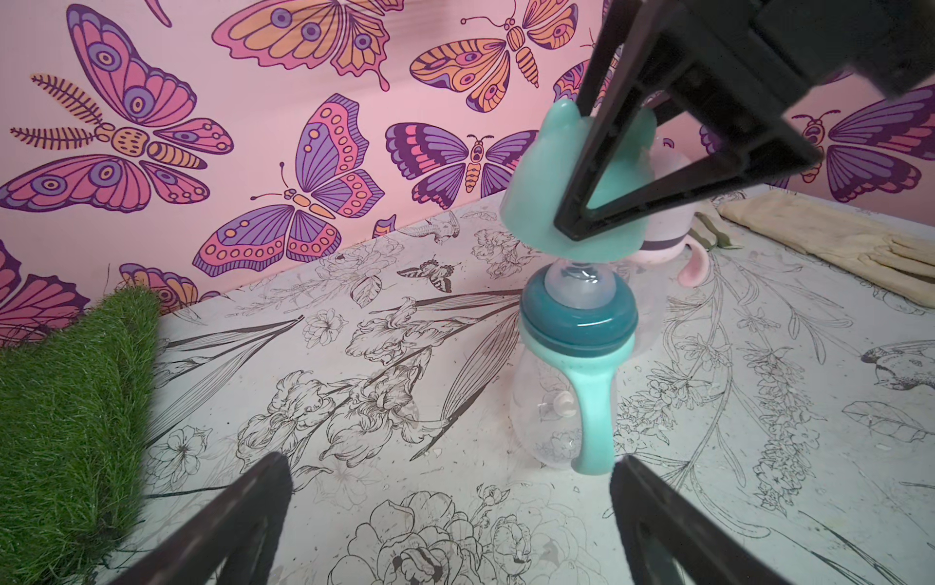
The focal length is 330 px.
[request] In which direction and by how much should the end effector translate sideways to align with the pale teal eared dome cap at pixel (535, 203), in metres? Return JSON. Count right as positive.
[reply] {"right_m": 0.040}
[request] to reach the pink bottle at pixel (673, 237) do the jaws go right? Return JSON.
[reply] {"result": true}
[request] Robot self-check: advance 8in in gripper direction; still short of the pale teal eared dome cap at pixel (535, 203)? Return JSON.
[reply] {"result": false}
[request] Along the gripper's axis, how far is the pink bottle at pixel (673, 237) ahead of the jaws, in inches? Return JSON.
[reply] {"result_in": 6.8}
